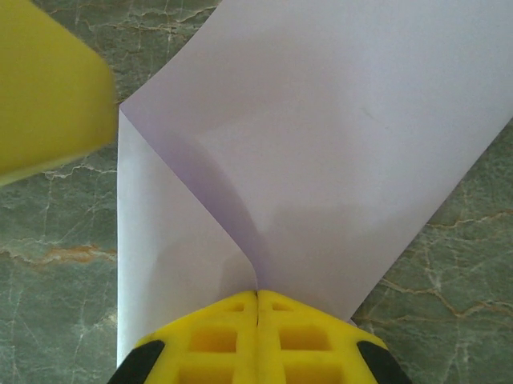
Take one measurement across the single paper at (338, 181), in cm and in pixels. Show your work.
Actual span ≈ 10.9 cm
Opposite edges: (118, 181), (459, 181)
Span in the image = 459 − 118 = 341 px
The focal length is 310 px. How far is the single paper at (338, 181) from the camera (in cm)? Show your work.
Distance = focal length × actual span / span in the image = 310 × 10.9 / 341 = 9.9 cm
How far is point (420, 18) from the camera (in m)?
0.099
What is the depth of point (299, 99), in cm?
10.2
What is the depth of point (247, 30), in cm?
10.9
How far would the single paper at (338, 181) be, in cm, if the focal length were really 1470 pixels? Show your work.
Distance = focal length × actual span / span in the image = 1470 × 10.9 / 341 = 47.0 cm
